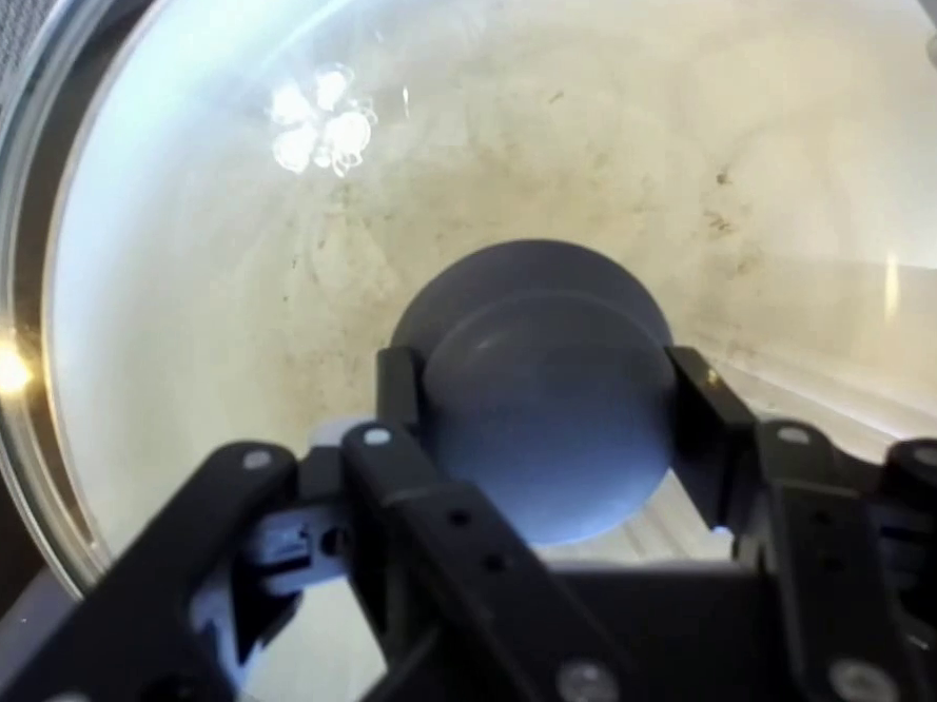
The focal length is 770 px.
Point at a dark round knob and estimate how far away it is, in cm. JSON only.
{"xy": [548, 450], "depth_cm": 14.8}
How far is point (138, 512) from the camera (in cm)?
21.6
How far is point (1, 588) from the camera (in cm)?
29.7
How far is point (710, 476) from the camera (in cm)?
14.1
